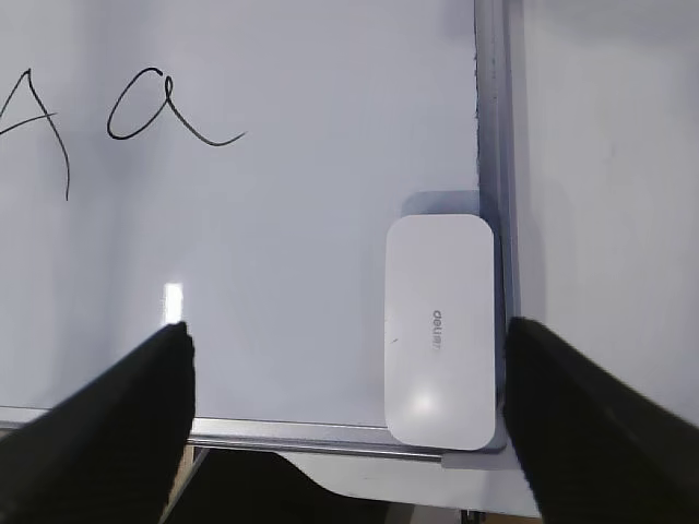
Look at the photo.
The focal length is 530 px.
The horizontal offset in the image from the tool tip to the white eraser seen at (x=439, y=329) is 54 millimeters right.
The gripper's remaining advance to be level with the white eraser seen at (x=439, y=329) is 148 millimeters.
